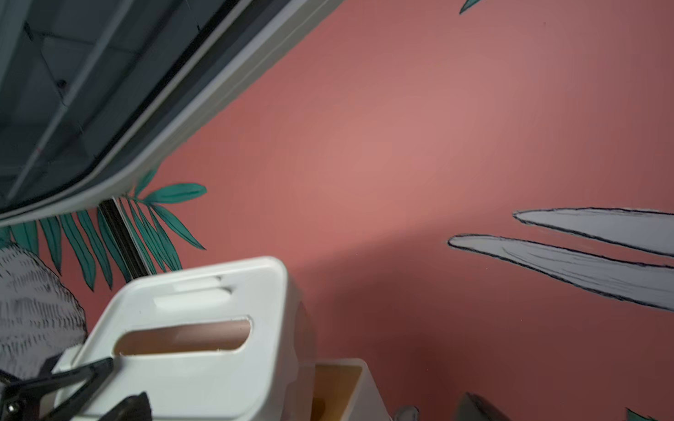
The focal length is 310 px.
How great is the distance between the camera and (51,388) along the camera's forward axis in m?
0.203

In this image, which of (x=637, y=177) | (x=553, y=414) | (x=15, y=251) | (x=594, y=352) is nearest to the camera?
(x=637, y=177)

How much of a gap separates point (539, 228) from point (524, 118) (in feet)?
0.436

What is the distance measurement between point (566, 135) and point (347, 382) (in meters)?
0.365

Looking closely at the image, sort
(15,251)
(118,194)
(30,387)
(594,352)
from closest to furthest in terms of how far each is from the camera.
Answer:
(30,387)
(594,352)
(15,251)
(118,194)

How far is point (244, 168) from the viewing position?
63.1 cm

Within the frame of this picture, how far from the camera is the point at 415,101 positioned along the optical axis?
18.51 inches

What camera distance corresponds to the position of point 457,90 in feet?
1.454

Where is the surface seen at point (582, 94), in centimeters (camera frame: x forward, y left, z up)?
(39.1, -27.0, 11.9)

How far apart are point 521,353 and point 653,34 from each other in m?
0.377

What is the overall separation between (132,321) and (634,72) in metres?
0.549

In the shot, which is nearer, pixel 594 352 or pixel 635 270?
pixel 635 270

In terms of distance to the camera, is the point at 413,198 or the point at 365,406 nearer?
the point at 365,406

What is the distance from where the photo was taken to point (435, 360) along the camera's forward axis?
1.748ft

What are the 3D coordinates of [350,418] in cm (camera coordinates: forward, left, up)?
(25.2, -1.1, -16.5)

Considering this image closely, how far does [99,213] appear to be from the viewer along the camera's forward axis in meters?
0.774

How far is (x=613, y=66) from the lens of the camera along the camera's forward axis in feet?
1.232

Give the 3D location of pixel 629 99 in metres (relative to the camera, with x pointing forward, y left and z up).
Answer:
(0.375, -0.305, 0.107)

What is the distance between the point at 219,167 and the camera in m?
0.656

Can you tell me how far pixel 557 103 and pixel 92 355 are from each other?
21.42 inches

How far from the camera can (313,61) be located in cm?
52.5

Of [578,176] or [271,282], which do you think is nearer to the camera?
[271,282]

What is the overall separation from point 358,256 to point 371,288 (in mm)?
60
